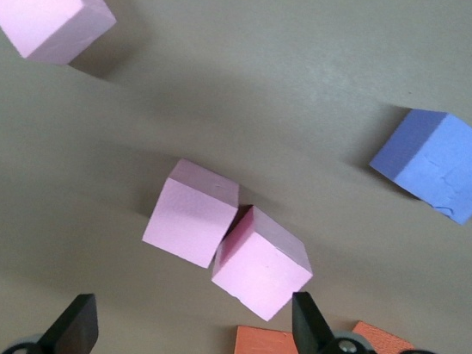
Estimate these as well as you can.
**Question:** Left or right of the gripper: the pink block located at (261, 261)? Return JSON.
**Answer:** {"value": "right"}

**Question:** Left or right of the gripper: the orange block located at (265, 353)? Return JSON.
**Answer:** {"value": "right"}

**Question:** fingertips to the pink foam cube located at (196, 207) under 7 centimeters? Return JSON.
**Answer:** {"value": false}

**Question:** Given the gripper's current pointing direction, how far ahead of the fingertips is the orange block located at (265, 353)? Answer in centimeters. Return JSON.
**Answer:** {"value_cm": 14.4}

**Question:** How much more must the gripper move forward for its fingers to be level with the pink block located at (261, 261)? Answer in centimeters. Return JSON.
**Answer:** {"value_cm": 10.3}

